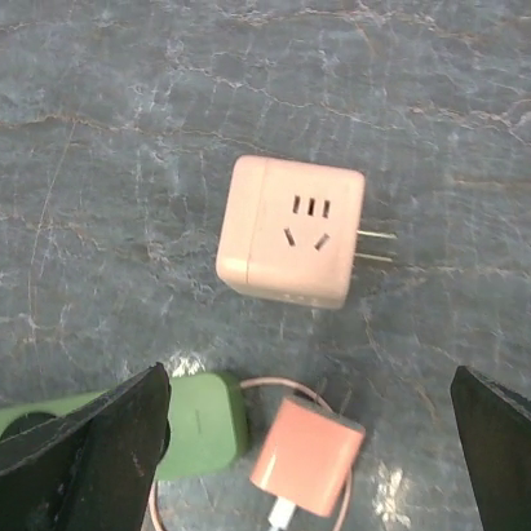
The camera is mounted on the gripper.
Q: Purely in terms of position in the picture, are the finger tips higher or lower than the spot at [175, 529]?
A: Higher.
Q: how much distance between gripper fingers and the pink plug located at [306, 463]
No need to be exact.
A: Approximately 9 cm.
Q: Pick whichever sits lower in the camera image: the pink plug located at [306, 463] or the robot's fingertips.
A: The pink plug located at [306, 463].
